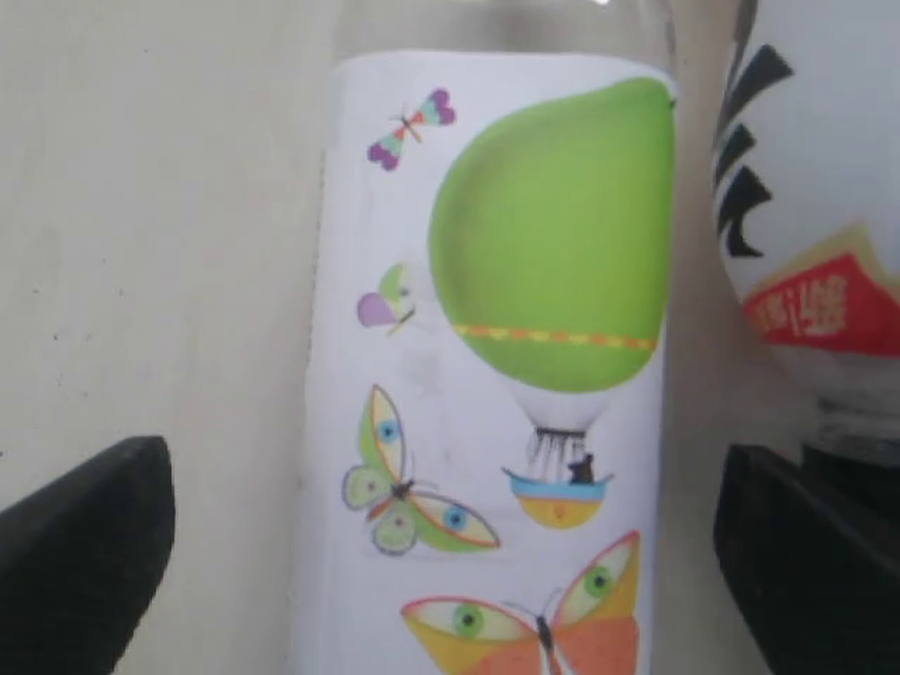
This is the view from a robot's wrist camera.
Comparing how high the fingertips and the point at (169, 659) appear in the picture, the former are higher.
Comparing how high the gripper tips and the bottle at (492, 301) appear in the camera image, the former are lower.
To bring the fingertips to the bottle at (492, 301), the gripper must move 5 millimetres to the right, 37 millimetres up and 5 millimetres back.
